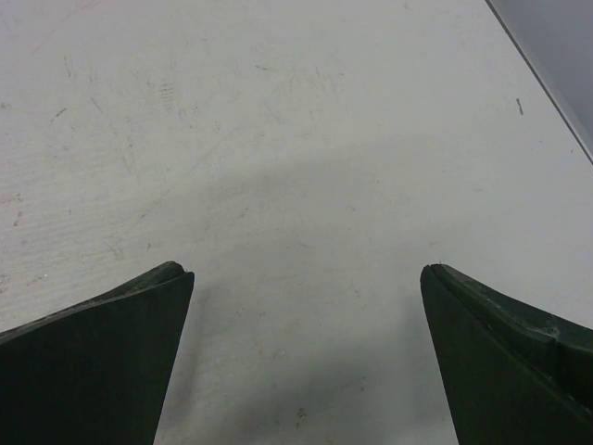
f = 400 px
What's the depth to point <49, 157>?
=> 7.6in
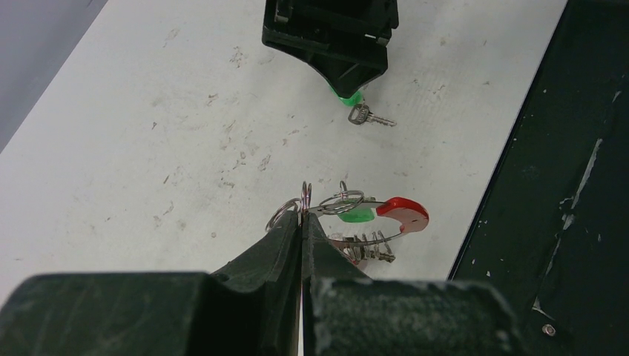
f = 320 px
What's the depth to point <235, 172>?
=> 15.2in
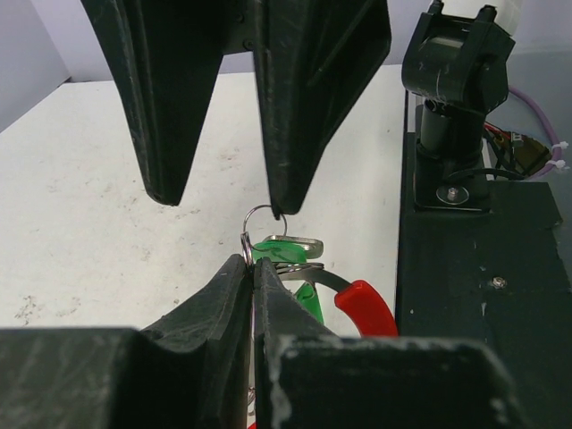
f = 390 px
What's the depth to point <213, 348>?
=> 2.5in
